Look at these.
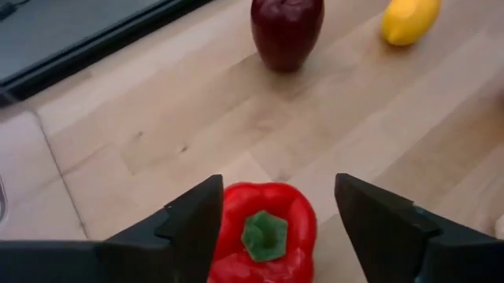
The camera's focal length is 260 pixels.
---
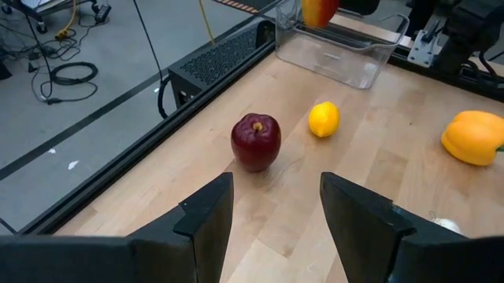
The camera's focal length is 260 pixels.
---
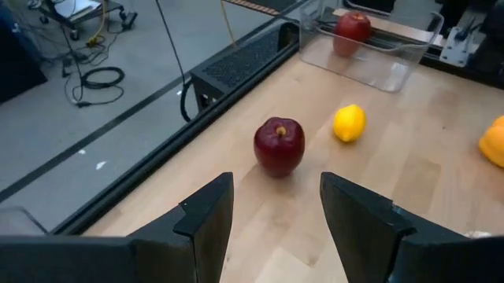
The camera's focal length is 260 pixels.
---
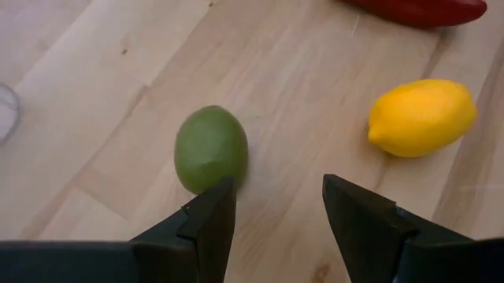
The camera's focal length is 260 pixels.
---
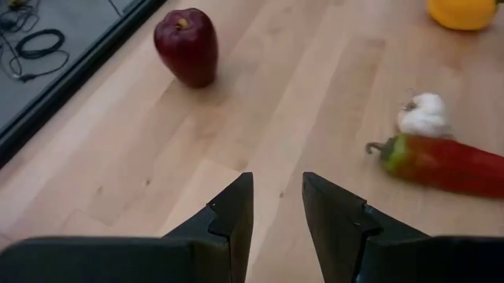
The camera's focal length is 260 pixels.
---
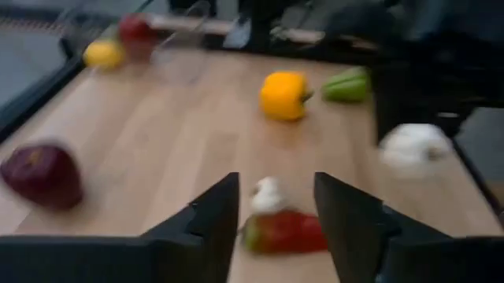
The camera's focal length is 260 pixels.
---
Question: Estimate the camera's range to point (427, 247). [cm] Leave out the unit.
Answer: 4.6

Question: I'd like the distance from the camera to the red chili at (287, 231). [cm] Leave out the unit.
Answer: 28.1

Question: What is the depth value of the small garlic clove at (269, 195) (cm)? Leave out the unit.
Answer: 30.2

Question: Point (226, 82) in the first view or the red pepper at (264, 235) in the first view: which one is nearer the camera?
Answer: red pepper at (264, 235) in the first view

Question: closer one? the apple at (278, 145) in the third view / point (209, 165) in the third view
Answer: apple at (278, 145) in the third view

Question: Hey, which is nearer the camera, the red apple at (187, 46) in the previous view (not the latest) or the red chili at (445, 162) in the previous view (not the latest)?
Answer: red chili

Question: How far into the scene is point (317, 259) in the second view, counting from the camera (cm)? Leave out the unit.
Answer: 30.8

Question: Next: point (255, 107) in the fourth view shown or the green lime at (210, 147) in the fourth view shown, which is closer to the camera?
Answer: green lime at (210, 147) in the fourth view shown

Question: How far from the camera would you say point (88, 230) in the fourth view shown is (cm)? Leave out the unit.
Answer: 17.7

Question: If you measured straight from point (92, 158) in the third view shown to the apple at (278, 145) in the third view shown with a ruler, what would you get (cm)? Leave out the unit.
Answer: 149.3

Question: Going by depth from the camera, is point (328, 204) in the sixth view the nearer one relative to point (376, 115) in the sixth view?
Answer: yes

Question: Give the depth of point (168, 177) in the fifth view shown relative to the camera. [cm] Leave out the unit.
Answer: 26.7

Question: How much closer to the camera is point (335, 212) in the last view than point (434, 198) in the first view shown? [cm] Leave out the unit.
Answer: 13.4

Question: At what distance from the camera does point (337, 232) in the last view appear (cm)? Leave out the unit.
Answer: 8.4

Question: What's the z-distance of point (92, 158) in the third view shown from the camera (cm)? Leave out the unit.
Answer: 146.1

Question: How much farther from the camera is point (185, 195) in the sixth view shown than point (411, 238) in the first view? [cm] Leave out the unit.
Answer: 28.0

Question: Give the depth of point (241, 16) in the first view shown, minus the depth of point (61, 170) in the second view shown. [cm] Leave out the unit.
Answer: -101.3

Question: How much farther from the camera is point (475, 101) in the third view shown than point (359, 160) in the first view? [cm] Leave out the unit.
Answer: 25.8

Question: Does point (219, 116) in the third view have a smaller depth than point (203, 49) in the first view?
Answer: no

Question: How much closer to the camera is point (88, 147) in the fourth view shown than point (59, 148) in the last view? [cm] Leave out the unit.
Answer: 9.5

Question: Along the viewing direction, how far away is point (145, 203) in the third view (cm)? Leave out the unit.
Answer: 34.8

